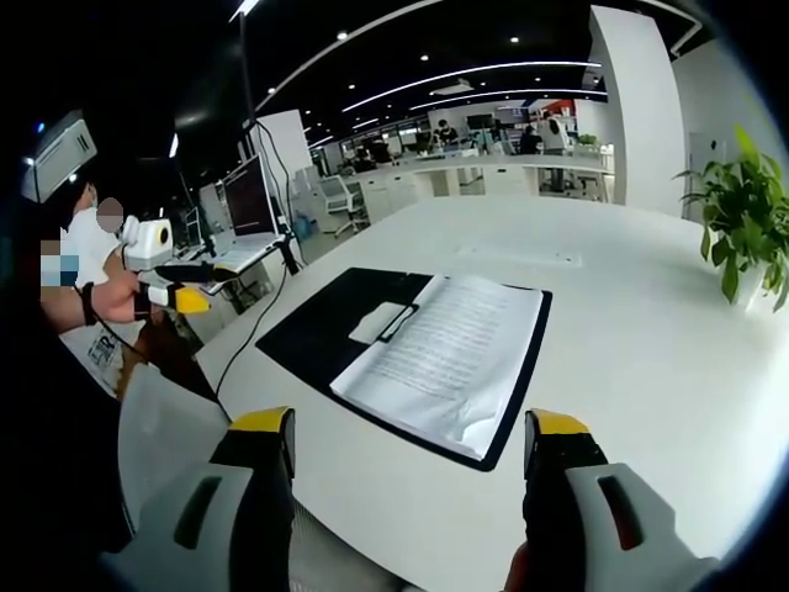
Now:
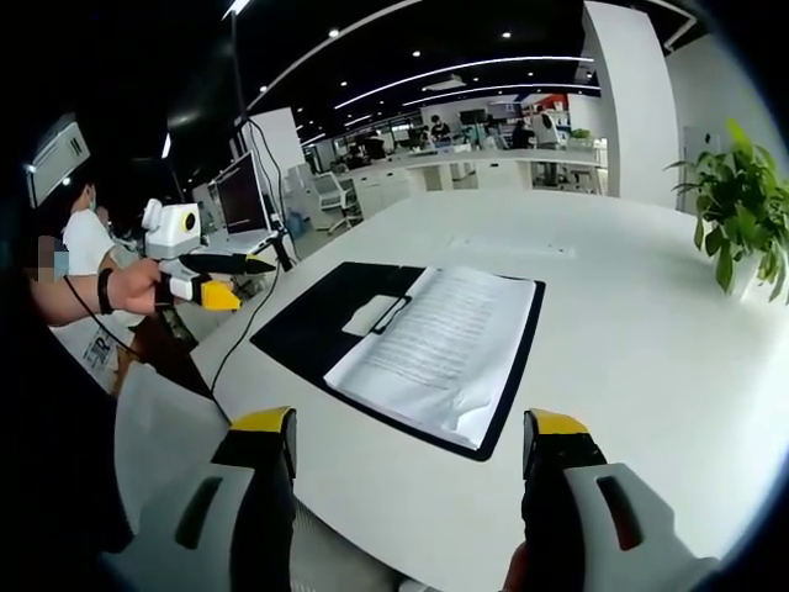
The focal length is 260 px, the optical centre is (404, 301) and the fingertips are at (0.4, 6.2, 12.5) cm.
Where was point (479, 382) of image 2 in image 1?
[485, 393]
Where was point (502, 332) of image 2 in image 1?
[509, 343]
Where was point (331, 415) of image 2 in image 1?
[336, 422]
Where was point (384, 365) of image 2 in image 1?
[390, 374]
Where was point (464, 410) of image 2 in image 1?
[470, 421]
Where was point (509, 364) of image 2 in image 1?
[515, 375]
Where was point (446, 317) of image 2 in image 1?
[454, 327]
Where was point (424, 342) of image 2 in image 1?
[431, 351]
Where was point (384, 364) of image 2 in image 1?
[390, 373]
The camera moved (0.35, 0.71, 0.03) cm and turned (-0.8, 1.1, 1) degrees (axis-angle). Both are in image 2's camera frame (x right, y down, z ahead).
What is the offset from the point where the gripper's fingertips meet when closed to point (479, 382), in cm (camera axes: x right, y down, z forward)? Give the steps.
Match in image 1: (485, 393)
Lens distortion: small
With the camera's turn undone = (485, 393) rotated by (0.8, -1.1, -1) degrees = (481, 387)
Parallax in y = 387 − 382 = 5 px, too small to triangulate
Depth by eye ≈ 26.7 cm
Right of the camera ≈ 8.2 cm
Down from the camera ≈ 8.9 cm
Offset = (right, down, depth) − fingertips = (8.2, 8.9, 26.7) − (0.4, 6.2, 12.5) = (7.8, 2.7, 14.2) cm
Between the fingers? no
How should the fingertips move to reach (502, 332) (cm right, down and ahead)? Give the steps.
Match in image 1: (509, 343)
Lens distortion: small
With the camera's turn undone = (509, 343) rotated by (0.8, -1.1, -1) degrees = (504, 337)
Parallax in y = 337 − 332 = 5 px, too small to triangulate
Depth by eye ≈ 32.8 cm
Right of the camera ≈ 13.0 cm
Down from the camera ≈ 4.1 cm
Offset = (right, down, depth) − fingertips = (13.0, 4.1, 32.8) − (0.4, 6.2, 12.5) = (12.6, -2.1, 20.3) cm
Between the fingers? no
